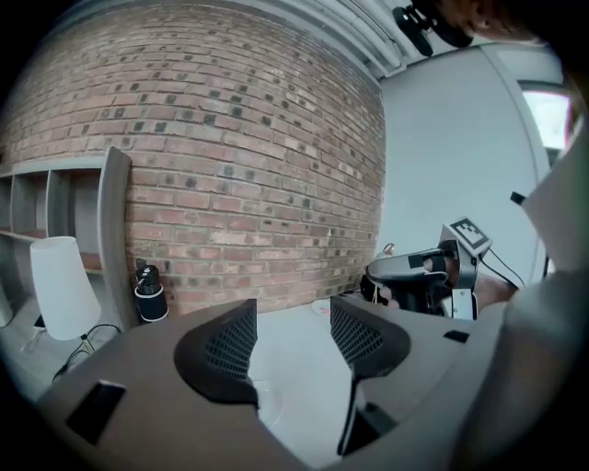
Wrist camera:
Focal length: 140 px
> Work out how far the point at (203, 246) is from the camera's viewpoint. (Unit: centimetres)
41.8 cm
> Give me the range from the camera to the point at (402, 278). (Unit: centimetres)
14.2 cm
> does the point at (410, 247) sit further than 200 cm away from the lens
no
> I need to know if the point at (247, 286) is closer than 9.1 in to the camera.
no
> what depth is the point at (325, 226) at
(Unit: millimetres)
669 mm
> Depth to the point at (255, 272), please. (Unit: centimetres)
52.5 cm
